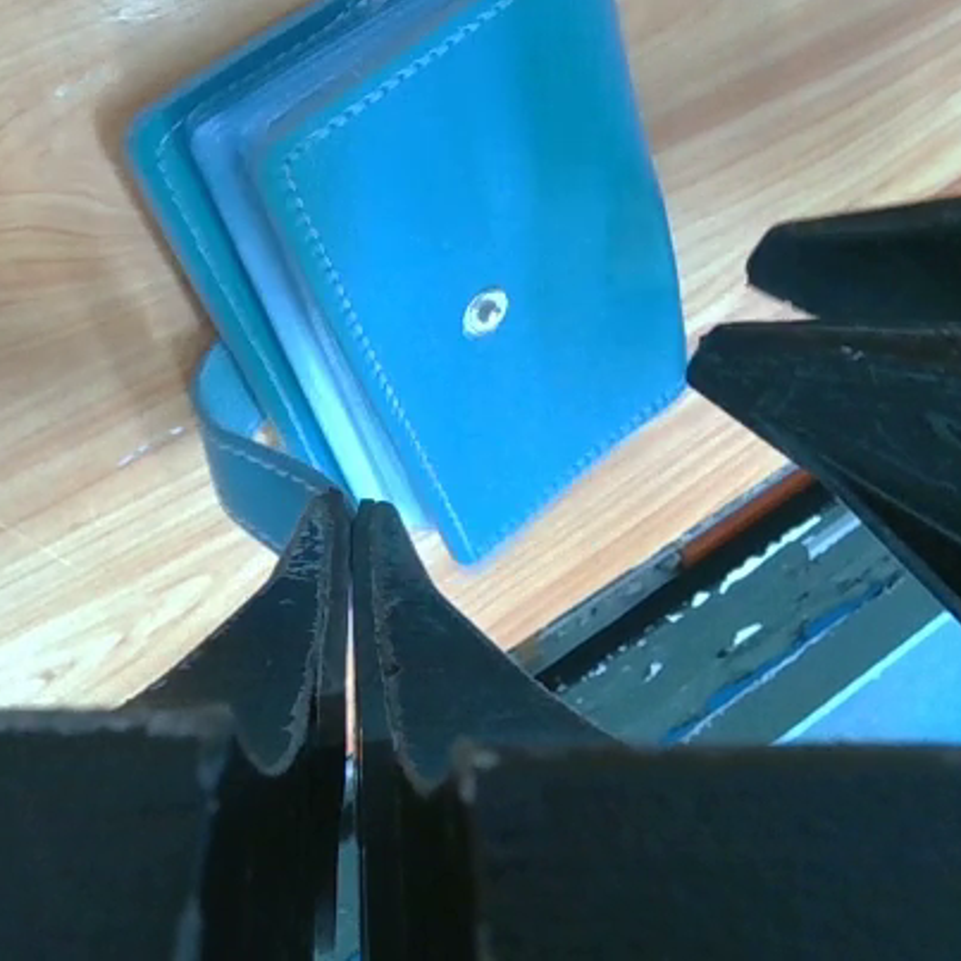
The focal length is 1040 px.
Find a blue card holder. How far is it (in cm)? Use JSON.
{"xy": [397, 168], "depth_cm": 14.7}
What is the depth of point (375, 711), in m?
0.076
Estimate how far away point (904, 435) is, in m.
0.145
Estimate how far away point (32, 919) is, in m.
0.030
